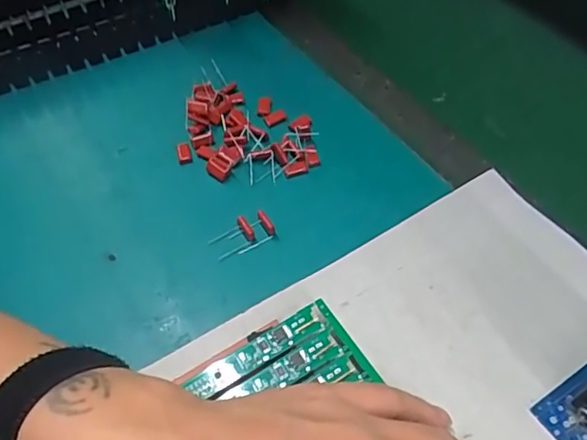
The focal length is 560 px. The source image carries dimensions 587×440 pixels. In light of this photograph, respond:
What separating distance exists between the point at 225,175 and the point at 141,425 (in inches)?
8.14

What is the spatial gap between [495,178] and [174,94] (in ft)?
0.770

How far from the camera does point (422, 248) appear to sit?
0.338m

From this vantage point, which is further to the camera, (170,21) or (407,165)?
(170,21)

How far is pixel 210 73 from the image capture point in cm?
42.5

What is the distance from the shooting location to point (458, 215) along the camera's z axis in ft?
1.147

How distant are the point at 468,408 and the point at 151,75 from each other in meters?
0.331

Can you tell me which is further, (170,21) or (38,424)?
(170,21)

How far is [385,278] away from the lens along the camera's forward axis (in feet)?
1.079

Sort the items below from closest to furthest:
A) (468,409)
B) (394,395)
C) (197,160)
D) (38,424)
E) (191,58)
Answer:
(38,424), (394,395), (468,409), (197,160), (191,58)

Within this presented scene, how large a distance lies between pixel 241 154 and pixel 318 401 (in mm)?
208

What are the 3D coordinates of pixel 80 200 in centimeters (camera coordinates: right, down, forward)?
(-14.7, -1.4, 38.3)

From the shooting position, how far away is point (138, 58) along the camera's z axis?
1.514 ft

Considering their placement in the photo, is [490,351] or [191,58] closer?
[490,351]

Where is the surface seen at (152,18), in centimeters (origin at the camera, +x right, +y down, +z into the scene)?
(-11.5, -16.5, 45.5)

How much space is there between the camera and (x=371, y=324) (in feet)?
1.039

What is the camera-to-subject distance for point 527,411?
0.925 ft

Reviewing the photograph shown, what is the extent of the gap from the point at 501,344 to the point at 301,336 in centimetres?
10.9

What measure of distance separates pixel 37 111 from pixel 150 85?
0.093 metres

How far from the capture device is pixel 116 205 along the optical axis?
37.8 cm

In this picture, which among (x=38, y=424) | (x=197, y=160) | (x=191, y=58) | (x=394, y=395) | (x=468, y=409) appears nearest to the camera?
(x=38, y=424)

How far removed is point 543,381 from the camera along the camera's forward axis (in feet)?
0.946

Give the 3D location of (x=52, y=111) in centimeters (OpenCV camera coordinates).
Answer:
(-18.9, -8.5, 43.6)
